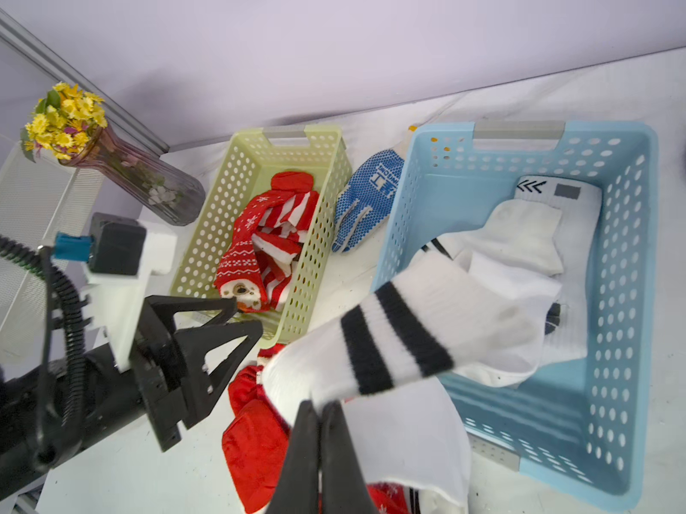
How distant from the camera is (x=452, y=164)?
386mm

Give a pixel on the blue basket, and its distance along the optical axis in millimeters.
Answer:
[618, 267], 285 millimeters

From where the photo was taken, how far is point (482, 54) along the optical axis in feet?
1.37

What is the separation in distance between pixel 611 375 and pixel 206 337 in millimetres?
329

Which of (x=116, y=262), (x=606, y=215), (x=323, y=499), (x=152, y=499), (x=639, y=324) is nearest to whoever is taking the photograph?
(x=323, y=499)

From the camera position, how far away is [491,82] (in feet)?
1.49

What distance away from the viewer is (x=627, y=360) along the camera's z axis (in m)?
0.25

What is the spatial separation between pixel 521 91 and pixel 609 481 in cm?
41.5

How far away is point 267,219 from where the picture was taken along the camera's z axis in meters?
0.43

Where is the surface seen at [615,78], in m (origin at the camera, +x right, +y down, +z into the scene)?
(0.334, -0.206, 0.385)

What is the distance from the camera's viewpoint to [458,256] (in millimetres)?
325

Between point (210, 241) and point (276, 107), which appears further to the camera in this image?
point (276, 107)

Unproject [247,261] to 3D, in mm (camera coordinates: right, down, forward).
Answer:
(-137, 6, 399)

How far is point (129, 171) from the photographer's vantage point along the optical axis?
1.451 feet

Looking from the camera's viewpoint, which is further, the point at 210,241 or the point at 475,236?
the point at 210,241

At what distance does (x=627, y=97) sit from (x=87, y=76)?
885mm

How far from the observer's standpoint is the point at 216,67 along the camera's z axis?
483 millimetres

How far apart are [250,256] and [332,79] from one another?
31.1 centimetres

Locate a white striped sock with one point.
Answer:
(400, 339)
